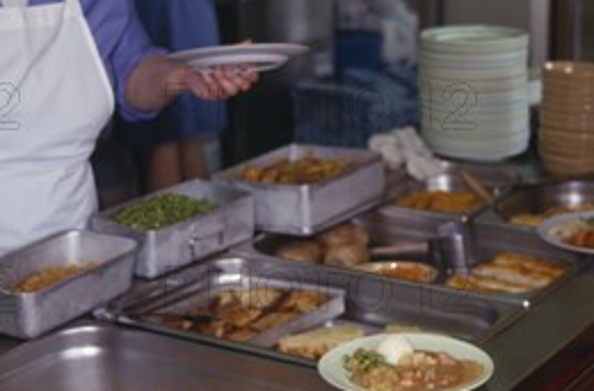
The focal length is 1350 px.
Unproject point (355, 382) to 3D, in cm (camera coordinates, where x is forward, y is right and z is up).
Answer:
(185, 8, -25)

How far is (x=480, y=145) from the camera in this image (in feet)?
10.0

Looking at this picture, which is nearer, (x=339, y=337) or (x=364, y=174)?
(x=339, y=337)

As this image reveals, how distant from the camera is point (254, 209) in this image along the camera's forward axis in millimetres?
2540

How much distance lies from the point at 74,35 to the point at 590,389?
1.11 meters

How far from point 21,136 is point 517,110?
1.21 meters

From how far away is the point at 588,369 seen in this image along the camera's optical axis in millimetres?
2141

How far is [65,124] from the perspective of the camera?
2.42 meters

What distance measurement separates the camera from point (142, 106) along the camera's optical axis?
2.52 m

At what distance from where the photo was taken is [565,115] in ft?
9.53

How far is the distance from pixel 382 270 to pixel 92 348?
646mm

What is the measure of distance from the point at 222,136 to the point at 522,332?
3.21 meters

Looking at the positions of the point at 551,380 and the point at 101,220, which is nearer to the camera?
the point at 551,380

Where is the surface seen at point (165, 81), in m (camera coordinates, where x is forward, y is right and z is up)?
(2.46, -0.24, 0.21)

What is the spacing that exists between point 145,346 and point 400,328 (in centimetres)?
43

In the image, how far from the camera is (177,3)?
15.0ft

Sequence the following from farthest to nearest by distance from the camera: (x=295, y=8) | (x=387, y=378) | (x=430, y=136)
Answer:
1. (x=295, y=8)
2. (x=430, y=136)
3. (x=387, y=378)

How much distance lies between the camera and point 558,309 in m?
2.18

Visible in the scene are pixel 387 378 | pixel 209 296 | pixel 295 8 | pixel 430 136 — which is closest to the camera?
pixel 387 378

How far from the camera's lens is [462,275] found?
101 inches

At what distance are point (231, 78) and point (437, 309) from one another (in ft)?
1.79

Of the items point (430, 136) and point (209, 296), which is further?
point (430, 136)

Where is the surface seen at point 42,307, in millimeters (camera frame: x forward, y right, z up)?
(2024, -373, -164)
